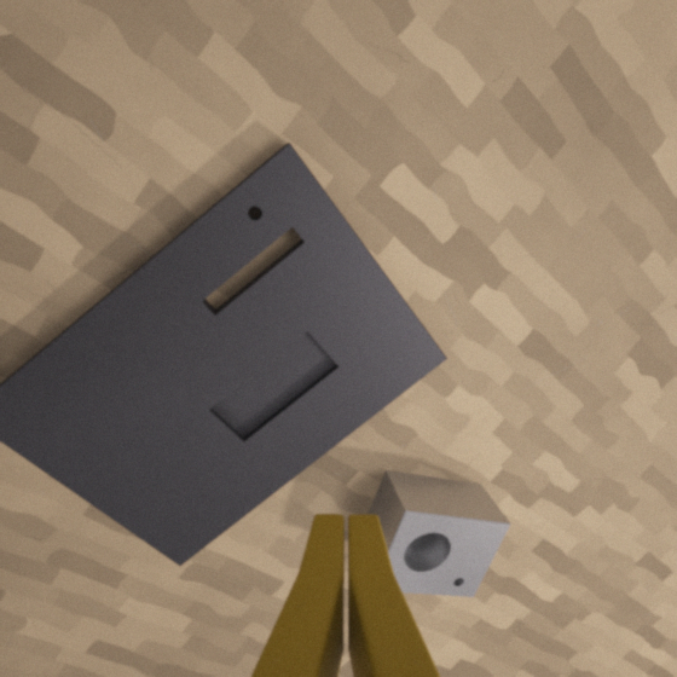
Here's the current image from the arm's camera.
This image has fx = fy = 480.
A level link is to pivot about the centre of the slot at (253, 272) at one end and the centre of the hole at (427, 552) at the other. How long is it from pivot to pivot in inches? roughly 7.0 inches
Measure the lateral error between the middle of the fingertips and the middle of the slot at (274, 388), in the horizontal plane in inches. roughly 0.7 inches
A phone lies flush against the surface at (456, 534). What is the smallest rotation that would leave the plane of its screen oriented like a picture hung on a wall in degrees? roughly 89 degrees
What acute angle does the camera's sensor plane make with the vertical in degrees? roughly 66 degrees
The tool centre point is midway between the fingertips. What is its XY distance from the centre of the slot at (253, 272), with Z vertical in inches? roughly 1.8 inches
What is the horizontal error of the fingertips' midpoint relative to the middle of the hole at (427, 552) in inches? roughly 5.2 inches
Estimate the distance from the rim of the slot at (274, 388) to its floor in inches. roughly 0.2 inches
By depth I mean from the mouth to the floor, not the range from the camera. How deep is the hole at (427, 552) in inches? roughly 0.7 inches
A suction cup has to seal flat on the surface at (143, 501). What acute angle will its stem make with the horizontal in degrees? roughly 90 degrees
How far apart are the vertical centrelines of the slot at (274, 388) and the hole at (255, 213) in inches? roughly 3.3 inches
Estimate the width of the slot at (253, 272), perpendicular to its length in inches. roughly 0.3 inches
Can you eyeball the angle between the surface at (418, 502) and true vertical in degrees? roughly 0 degrees
